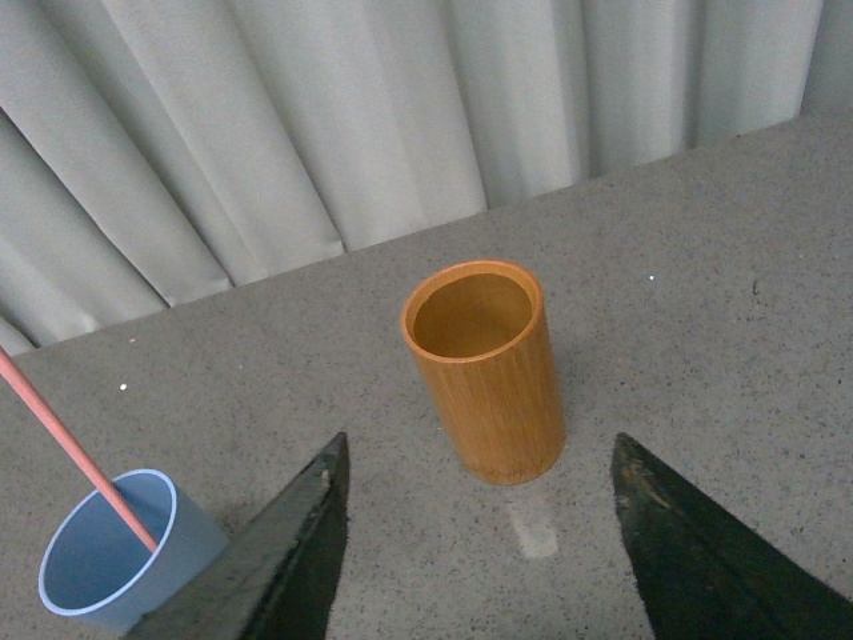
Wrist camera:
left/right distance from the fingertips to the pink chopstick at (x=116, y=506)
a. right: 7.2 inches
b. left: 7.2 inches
b.
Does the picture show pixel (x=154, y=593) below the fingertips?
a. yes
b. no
a.
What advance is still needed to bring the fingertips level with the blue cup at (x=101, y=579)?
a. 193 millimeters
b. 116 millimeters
b.
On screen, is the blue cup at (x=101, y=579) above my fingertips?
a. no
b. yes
a.
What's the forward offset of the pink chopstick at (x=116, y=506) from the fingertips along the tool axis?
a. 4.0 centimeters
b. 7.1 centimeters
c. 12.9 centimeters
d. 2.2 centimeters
c.
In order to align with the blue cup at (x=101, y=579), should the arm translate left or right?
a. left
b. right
a.
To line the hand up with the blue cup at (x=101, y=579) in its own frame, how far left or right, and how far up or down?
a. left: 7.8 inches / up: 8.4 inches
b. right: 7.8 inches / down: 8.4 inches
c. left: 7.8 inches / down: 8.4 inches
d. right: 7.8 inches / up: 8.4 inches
c.
